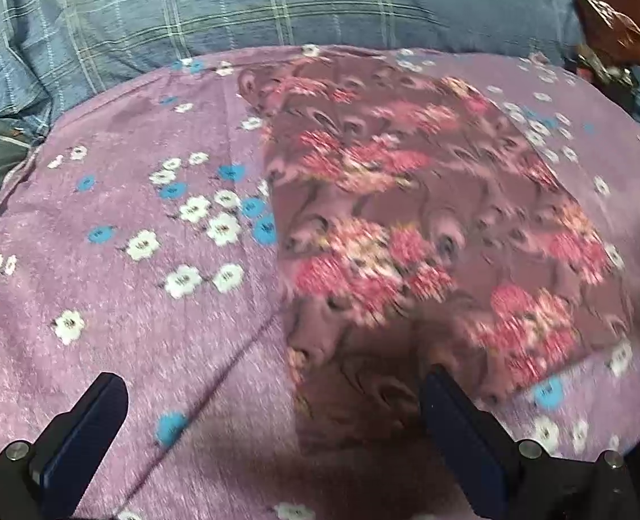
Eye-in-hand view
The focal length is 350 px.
| foreground pick, pixel 521,52 vs pixel 16,147 | pixel 16,147 |
| pixel 27,454 distance from lens | 0.049 m |
| pixel 295,25 observed depth | 0.397 m |
| pixel 41,67 depth from viewpoint | 0.317 m |
| pixel 290,16 vs pixel 568,169 closest | pixel 568,169 |
